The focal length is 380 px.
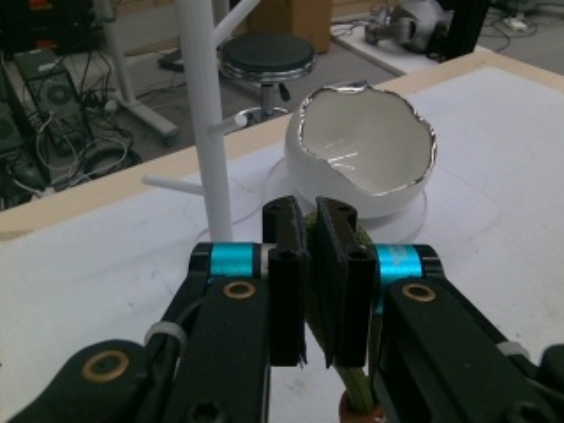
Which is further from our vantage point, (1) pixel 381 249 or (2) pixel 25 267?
(2) pixel 25 267

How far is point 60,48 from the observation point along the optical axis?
2.329m

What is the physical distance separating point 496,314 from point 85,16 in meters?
2.725

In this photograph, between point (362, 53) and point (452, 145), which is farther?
point (362, 53)

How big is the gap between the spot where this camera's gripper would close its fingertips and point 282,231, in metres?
0.024

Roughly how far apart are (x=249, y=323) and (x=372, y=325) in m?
0.033

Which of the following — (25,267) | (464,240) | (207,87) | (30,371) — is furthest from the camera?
(464,240)

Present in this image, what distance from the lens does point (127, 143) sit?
64.71 inches

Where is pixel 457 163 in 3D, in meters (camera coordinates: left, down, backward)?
(-0.211, -0.059, -0.467)

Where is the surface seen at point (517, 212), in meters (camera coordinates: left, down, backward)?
(-0.244, 0.001, -0.404)

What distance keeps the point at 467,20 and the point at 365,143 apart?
1287 millimetres

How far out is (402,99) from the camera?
36.8 cm

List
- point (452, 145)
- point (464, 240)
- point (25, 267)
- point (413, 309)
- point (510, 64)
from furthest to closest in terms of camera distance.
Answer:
point (510, 64) → point (452, 145) → point (464, 240) → point (25, 267) → point (413, 309)

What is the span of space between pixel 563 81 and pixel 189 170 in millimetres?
649

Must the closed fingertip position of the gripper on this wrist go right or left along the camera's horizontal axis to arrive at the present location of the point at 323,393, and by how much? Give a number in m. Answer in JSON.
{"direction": "right", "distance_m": 0.022}

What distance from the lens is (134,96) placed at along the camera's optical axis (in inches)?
71.12

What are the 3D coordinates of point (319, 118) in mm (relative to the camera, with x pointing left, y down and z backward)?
(-36, -88, -366)

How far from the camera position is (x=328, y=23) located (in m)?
2.371

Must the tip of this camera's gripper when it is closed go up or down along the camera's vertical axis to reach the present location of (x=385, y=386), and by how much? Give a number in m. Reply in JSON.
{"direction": "down", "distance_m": 0.027}

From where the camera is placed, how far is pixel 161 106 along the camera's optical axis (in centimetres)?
191.1

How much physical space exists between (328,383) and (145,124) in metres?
1.720

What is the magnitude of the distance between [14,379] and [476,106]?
2.073ft

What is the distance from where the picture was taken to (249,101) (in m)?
1.961

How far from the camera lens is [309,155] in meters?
0.317

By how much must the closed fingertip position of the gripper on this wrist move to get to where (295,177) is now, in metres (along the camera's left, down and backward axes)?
(-0.006, -0.039, -0.238)

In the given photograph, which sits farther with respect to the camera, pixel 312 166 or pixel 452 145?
pixel 452 145

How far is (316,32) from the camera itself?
2.363m
